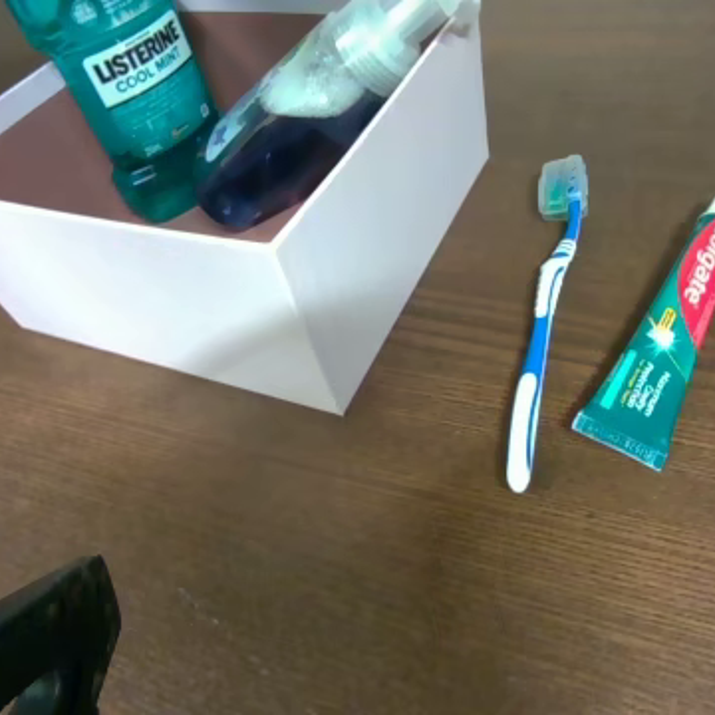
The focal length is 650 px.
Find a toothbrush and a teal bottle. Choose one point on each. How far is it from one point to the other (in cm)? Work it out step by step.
Toothbrush: at (565, 181), depth ≈ 32.5 cm
Teal bottle: at (116, 46), depth ≈ 31.1 cm
Offset across the image ≈ 22.9 cm
Depth offset = 32.5 − 31.1 = 1.4 cm
Total distance = √(offset across the image² + depth offset²) = √(22.9² + 1.4²) = 22.9 cm
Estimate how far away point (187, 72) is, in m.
0.346
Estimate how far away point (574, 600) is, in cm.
20.7
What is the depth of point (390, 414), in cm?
26.5
